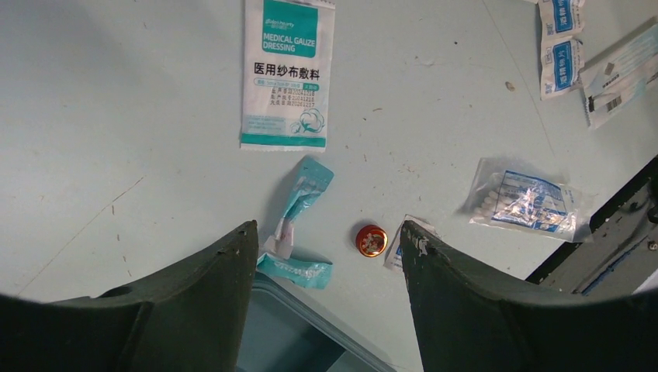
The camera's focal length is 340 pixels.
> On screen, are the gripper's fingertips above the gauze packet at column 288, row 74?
no
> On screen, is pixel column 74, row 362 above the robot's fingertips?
no
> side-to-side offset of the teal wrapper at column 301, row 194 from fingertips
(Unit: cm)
left 2.0 cm
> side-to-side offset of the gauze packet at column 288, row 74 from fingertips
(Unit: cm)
left 2.7 cm
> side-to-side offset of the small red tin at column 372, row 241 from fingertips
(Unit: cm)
right 3.5 cm
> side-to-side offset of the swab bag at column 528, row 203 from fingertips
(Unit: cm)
right 17.7 cm
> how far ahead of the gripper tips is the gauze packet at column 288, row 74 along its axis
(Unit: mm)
120 mm
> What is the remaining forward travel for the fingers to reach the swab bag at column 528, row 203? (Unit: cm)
9.7 cm
